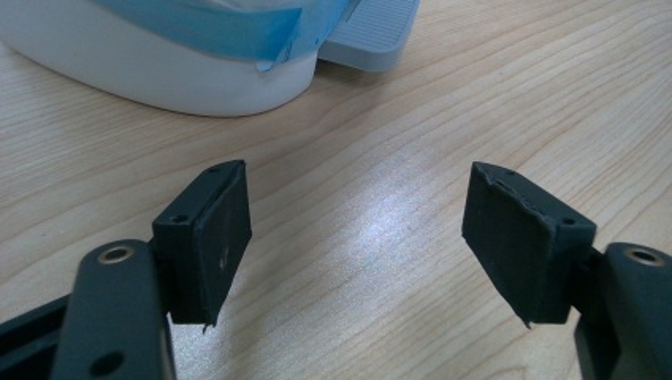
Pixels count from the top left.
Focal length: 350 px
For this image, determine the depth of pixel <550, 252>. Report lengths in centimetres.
7.1 cm

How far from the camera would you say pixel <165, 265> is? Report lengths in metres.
0.071 m

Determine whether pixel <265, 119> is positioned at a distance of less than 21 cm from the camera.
yep

